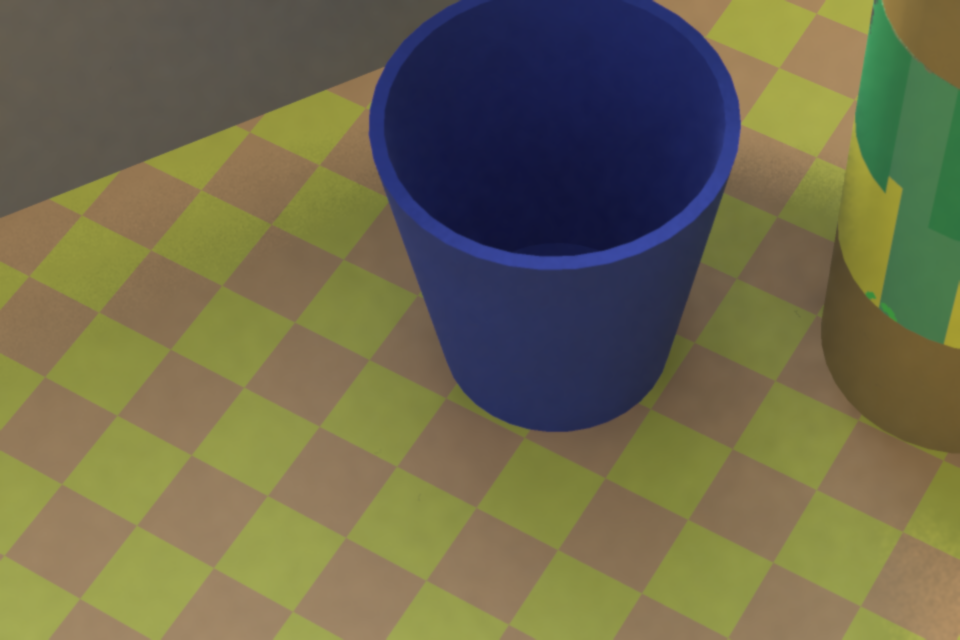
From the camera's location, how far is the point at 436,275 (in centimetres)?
44.2

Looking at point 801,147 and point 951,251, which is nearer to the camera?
point 951,251

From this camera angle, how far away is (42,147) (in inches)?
20.26

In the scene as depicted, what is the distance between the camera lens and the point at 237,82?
1.733 feet

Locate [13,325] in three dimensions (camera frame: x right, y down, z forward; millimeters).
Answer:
(-106, 1, 509)

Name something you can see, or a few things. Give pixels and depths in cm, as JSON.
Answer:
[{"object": "cup", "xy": [555, 178], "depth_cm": 49.7}]

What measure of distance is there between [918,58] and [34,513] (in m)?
0.21

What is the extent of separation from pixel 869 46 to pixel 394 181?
0.09m

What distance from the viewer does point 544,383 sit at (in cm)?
46.6

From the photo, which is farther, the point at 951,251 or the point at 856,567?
the point at 856,567

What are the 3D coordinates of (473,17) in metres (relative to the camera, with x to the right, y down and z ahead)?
(-0.001, -0.062, 0.458)

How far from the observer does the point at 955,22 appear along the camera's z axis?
38.0 cm

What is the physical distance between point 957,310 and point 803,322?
0.07m

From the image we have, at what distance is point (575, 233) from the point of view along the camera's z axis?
0.51 metres

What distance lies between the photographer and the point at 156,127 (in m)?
0.53

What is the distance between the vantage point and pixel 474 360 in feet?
1.54

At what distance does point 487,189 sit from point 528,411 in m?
0.05

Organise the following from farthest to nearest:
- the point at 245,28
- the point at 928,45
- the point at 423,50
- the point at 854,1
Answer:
the point at 854,1 > the point at 245,28 > the point at 423,50 > the point at 928,45
